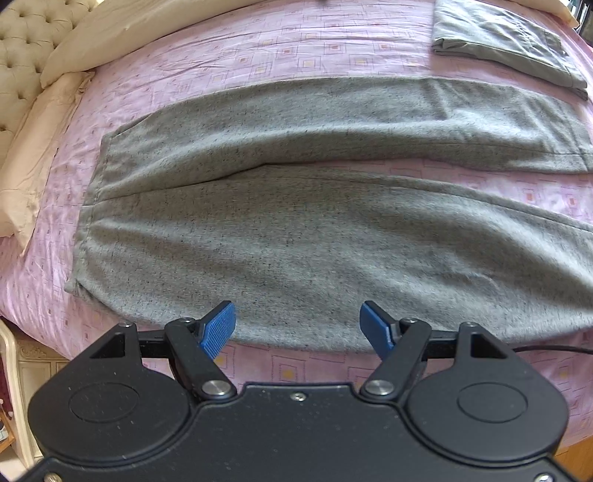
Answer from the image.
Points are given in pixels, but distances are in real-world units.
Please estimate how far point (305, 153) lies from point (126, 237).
Roughly 27.4 cm
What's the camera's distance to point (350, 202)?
Roughly 28.6 cm
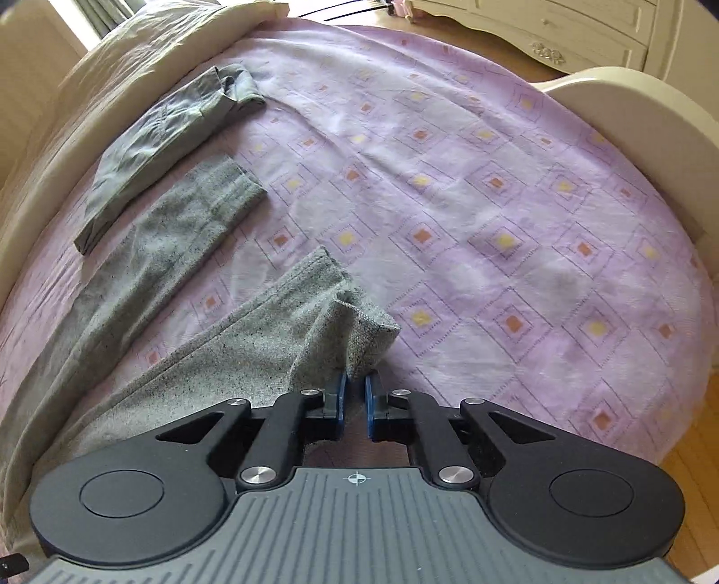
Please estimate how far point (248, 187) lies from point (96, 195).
Roughly 31.0 cm
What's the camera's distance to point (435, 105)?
Roughly 28.1 cm
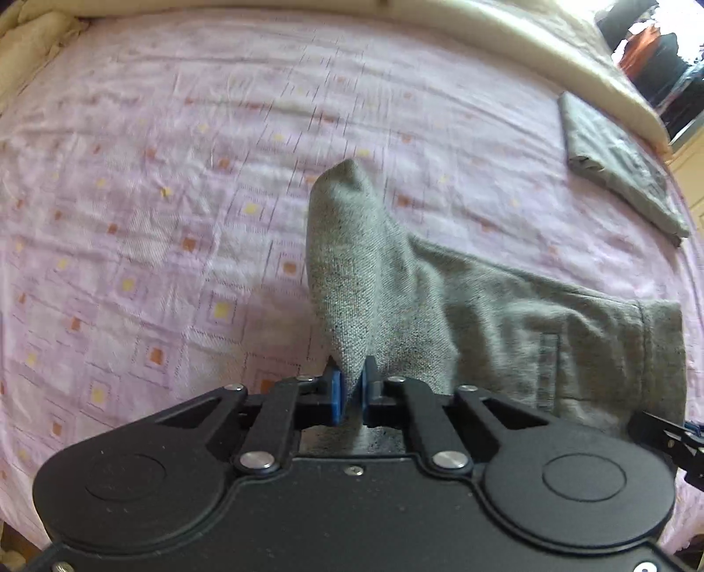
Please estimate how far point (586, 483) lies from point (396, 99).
Roughly 39.7 cm
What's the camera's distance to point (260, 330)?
Roughly 21.1 cm
